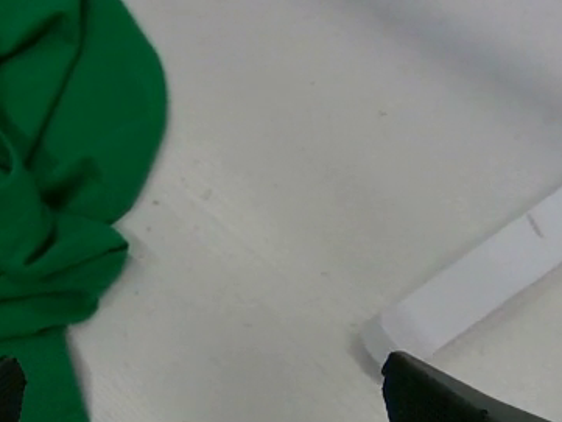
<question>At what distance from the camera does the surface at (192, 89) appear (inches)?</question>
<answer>Roughly 14.2 in from the viewpoint.</answer>
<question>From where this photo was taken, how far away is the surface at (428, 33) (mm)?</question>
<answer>Somewhere near 362 mm.</answer>
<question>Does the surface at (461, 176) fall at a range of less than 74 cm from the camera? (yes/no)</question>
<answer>Yes.</answer>
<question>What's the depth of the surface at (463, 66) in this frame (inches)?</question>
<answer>Somewhere near 13.9 in.</answer>
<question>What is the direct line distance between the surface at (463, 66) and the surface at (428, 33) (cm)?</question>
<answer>About 2.7 cm apart.</answer>
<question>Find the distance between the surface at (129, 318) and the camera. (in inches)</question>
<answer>I'd estimate 12.3 in.</answer>
